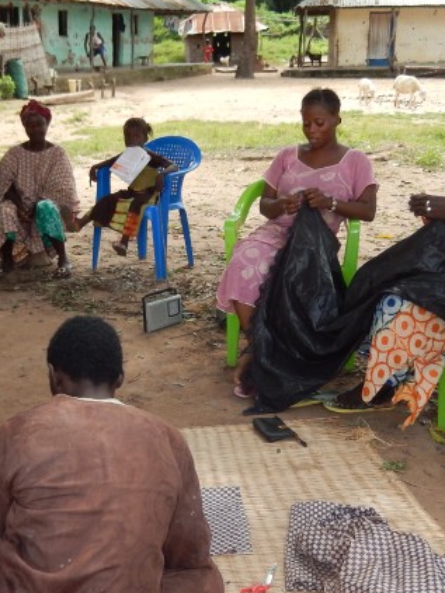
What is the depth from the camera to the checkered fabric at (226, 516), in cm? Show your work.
Edges: (221, 486), (233, 554)
Physical size across the view ≈ 24.9 cm
Size in pixels = √((233 - 221)² + (554 - 486)²) = 69 px
Focal length ≈ 860 px
Distance = focal length · physical size / size in pixels = 860 · 24.9 / 69 = 310.3 cm
